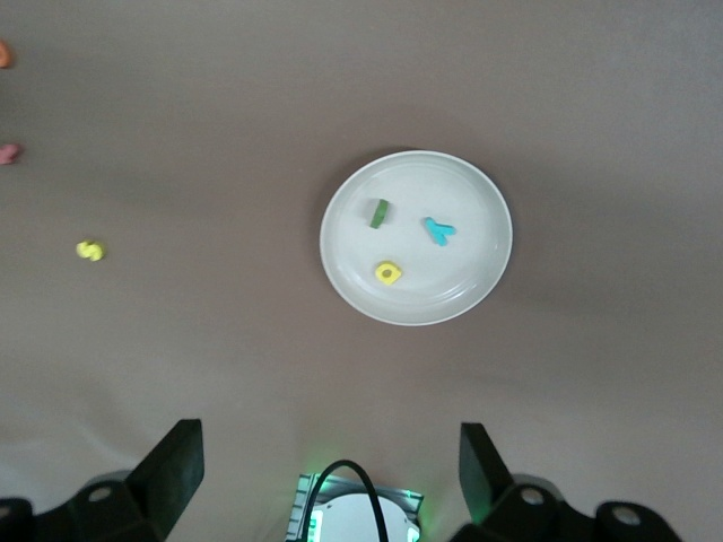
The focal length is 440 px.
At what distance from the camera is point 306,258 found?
0.496m

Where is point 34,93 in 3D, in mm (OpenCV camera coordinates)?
(-326, -178, 428)

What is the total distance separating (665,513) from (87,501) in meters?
0.835

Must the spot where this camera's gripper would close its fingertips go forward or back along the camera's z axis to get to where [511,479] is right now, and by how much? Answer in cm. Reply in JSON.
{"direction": "back", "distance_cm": 4.9}

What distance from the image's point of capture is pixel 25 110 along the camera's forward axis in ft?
1.432

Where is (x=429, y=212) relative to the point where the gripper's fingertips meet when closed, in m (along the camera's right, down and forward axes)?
(0.080, -0.123, 0.296)

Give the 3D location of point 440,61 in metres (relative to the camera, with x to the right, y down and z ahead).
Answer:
(0.069, -0.193, 0.397)

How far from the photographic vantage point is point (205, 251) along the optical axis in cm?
50.0

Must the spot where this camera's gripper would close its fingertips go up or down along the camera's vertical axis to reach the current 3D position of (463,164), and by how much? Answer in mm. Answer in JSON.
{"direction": "up", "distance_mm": 163}

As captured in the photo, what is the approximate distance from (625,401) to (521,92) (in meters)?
0.424

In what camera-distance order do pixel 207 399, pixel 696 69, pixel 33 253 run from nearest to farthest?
pixel 696 69, pixel 33 253, pixel 207 399

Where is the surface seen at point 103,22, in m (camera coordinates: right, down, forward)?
(-0.239, -0.229, 0.396)

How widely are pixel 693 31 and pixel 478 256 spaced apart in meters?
0.270

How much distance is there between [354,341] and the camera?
1.797 feet

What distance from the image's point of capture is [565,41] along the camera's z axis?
1.260ft

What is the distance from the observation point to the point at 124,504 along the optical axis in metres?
0.103

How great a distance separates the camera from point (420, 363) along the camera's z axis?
0.557m

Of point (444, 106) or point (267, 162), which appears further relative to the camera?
point (267, 162)

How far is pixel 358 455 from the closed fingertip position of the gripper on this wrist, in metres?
0.522

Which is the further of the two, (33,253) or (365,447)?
(365,447)

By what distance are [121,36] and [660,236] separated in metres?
0.574

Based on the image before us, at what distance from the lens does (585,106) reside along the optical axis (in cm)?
40.8

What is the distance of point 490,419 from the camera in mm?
596

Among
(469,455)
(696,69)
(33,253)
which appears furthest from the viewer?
(33,253)

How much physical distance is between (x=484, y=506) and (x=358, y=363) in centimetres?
44.9

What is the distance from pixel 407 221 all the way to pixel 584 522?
38.1 cm

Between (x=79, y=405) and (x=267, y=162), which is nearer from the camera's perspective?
(x=267, y=162)
